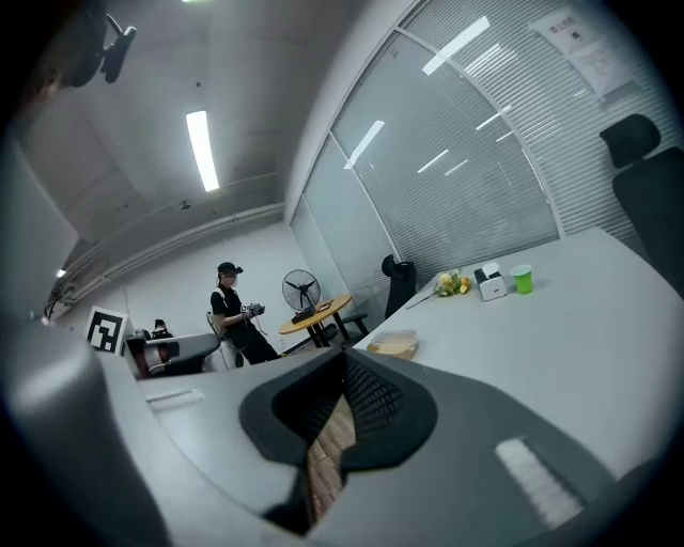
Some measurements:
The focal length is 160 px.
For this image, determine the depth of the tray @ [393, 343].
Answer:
47.5 cm
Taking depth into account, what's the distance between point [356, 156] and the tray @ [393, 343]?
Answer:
141.4 cm
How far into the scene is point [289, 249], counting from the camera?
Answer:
302.5 cm
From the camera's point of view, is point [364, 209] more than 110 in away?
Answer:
no
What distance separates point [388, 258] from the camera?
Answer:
112.0 cm
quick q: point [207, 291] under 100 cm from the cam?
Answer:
no
